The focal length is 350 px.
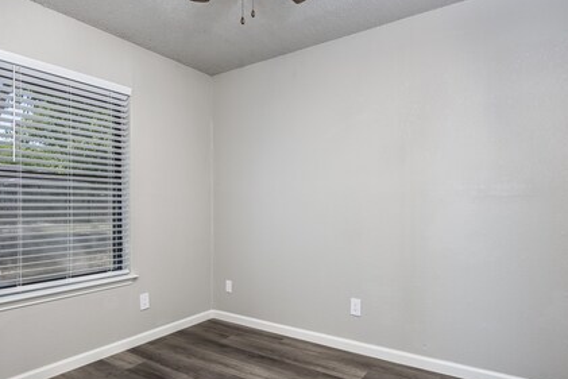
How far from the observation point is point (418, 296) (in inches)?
97.8

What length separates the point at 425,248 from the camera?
8.12 feet

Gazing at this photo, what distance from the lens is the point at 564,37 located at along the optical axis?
7.00ft

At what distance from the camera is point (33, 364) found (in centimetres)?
225

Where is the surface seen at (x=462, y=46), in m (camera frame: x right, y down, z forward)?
(1.20, -0.96, 2.43)

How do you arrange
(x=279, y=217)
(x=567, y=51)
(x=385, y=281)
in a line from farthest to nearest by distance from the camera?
(x=279, y=217), (x=385, y=281), (x=567, y=51)

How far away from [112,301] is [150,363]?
1.93 ft

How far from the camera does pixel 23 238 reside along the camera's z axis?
2.30 metres

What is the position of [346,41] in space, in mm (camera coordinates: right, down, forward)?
(502, -1194, 2909)

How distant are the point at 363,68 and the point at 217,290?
253 centimetres

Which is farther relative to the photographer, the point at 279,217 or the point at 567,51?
the point at 279,217

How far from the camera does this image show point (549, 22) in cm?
218

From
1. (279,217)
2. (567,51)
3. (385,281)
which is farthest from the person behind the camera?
(279,217)

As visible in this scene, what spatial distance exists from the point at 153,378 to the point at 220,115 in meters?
2.49

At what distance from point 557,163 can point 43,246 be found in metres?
3.36

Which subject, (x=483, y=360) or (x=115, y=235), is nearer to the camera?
(x=483, y=360)

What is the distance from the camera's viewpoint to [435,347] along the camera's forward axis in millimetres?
2405

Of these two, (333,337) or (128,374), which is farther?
(333,337)

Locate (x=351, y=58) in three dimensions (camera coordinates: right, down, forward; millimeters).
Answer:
(542, -1044, 2879)

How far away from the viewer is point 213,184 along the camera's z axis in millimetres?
3700

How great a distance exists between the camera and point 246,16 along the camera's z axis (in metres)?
2.59

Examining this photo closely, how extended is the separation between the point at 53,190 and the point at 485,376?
3192 millimetres

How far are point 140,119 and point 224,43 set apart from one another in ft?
3.14
